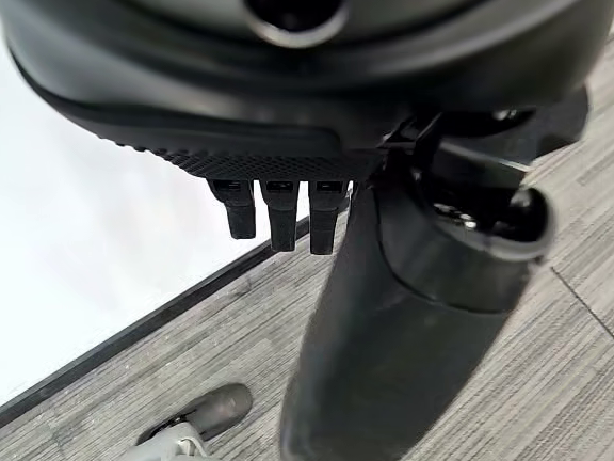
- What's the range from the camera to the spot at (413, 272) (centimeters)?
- 6.5 cm
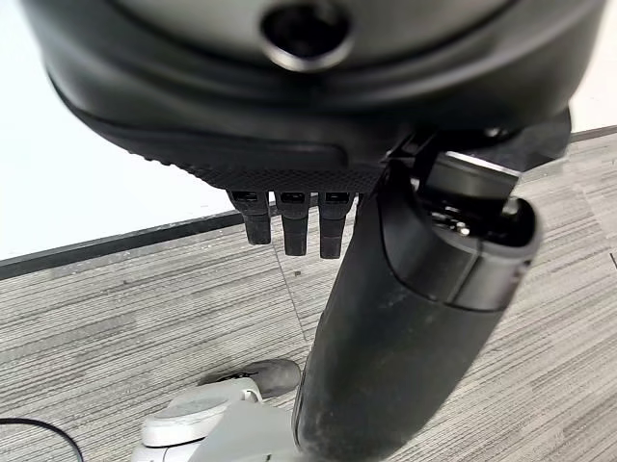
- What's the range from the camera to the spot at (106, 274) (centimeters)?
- 56.9 cm
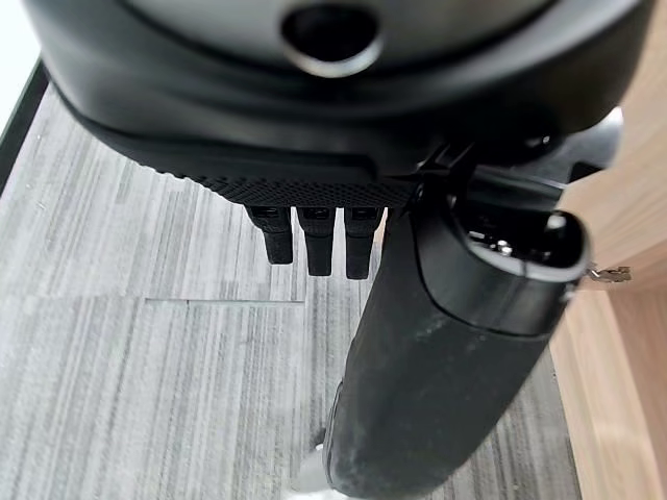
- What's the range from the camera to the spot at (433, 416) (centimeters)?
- 7.1 cm
